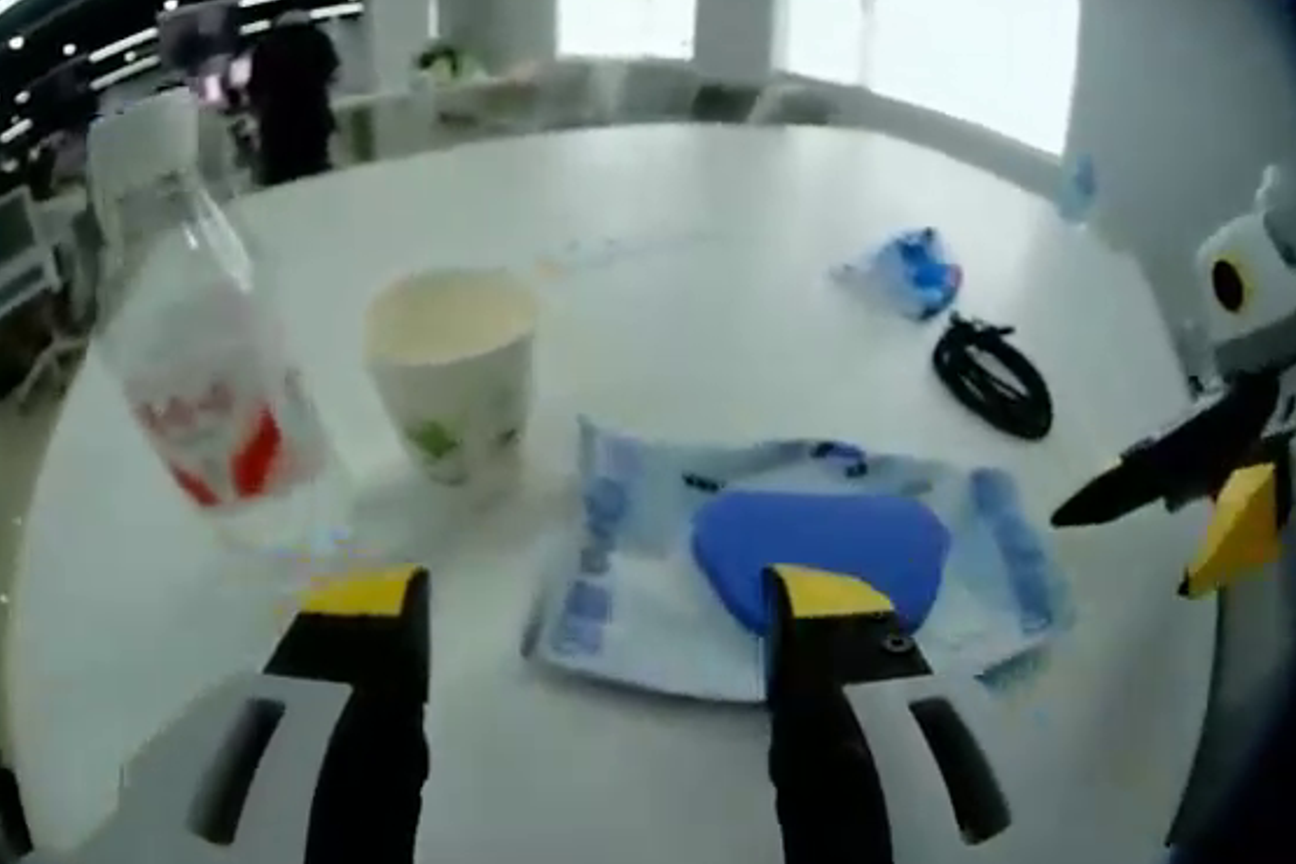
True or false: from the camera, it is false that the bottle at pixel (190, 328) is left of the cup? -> false
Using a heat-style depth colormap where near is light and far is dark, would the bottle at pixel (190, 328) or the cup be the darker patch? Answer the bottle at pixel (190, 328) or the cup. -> the cup
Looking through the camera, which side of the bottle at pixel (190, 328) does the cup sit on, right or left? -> right
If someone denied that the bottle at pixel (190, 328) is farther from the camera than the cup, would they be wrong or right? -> right
